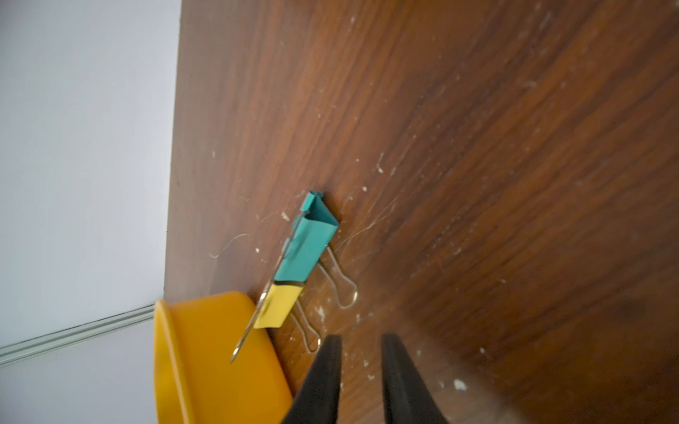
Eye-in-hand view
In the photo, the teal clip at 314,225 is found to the left of the gripper.
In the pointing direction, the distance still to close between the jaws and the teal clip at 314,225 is 5.2cm.
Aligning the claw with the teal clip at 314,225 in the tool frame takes 2.0cm left and 2.4cm up.
